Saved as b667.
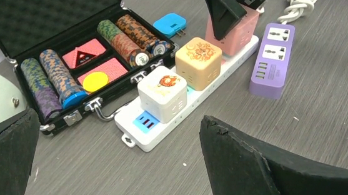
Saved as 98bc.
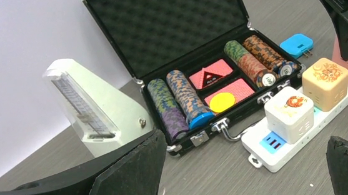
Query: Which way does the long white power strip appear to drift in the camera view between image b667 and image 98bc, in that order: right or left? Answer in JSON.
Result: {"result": "right"}
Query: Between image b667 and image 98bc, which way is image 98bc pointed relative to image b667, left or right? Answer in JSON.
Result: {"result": "left"}
